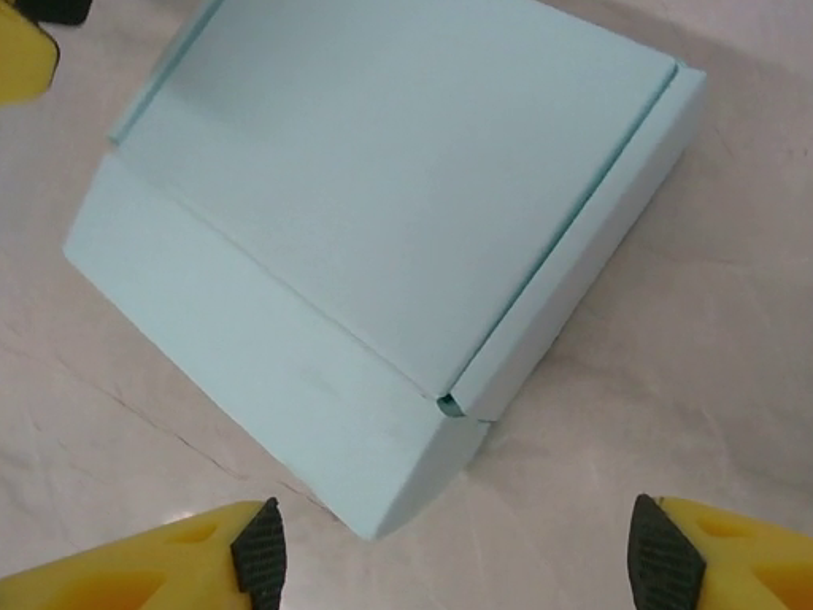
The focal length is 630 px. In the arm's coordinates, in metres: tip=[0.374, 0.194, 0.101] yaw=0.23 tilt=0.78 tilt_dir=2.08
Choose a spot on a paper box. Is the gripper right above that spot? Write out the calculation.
Paper box: pixel (389, 216)
Going straight down, the gripper lands at: (539, 506)
Error right in the image ≈ -0.029 m
Error up in the image ≈ 0.074 m
Image right, in the arm's axes = (cos(yaw), sin(yaw)) = (cos(0.23), sin(0.23)) = (0.974, 0.228)
Image up, in the arm's axes = (-sin(yaw), cos(yaw)) = (-0.228, 0.974)
Move = error right * image right + error up * image up = -0.029 * (0.974, 0.228) + 0.074 * (-0.228, 0.974) = (-0.045, 0.065) m
New position = tip + move = (0.374, 0.194) + (-0.045, 0.065) = (0.329, 0.259) m
Length of the move = sqrt((-0.045)^2 + 0.065^2) = 0.079 m
Lined up (within 0.02 m)? 0.079 >= 0.02, so no
